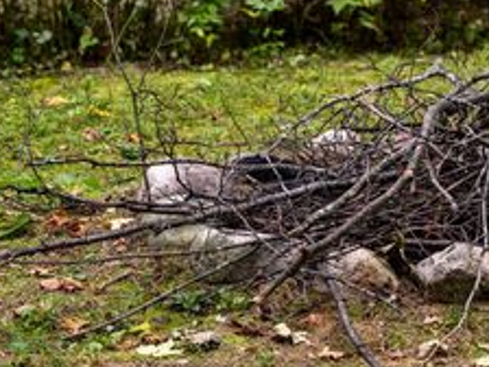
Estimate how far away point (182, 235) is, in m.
4.750
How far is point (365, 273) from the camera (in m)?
4.422
